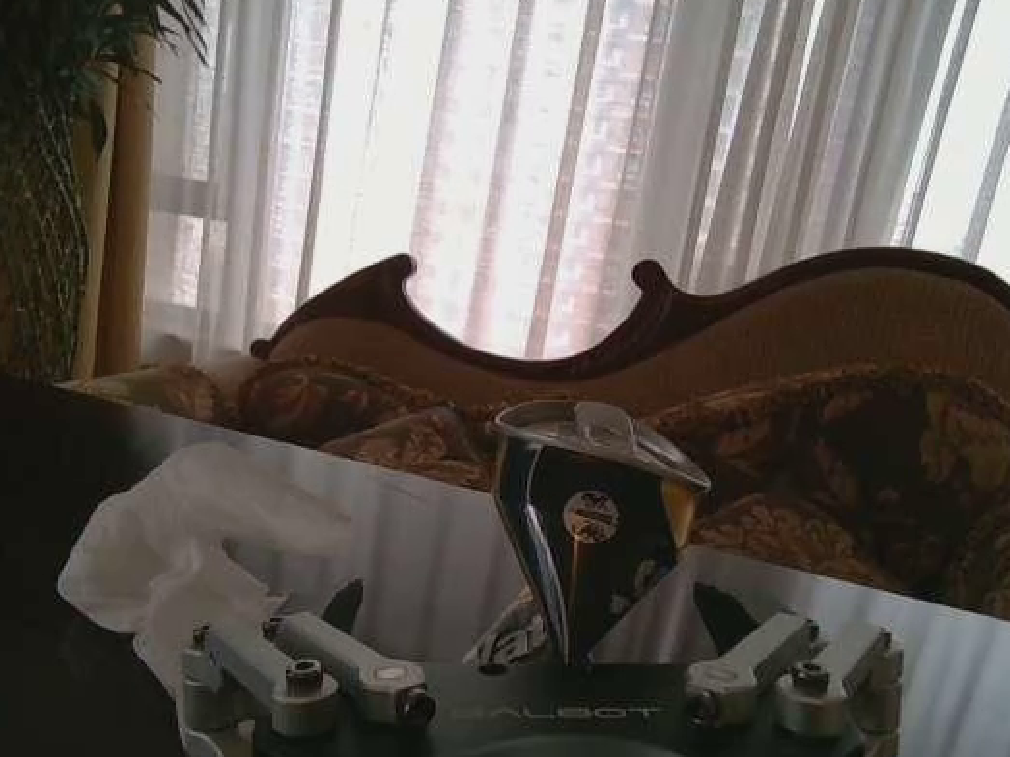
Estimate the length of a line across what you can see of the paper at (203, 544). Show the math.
True size ≈ 7.0 cm
Endpoints: (106, 628), (283, 476)
Apparent size = √((283 − 106)² + (628 − 476)²) = 233 px
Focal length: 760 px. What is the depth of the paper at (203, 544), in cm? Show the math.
Distance = focal length × true size ÷ apparent size = 760 × 7.0 ÷ 233 = 22.8 cm
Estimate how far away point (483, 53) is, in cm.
212.2
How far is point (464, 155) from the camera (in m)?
2.185
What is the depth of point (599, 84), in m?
2.065
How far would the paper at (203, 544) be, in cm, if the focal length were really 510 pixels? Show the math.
Distance = focal length × true size ÷ apparent size = 510 × 7.0 ÷ 233 = 15.3 cm
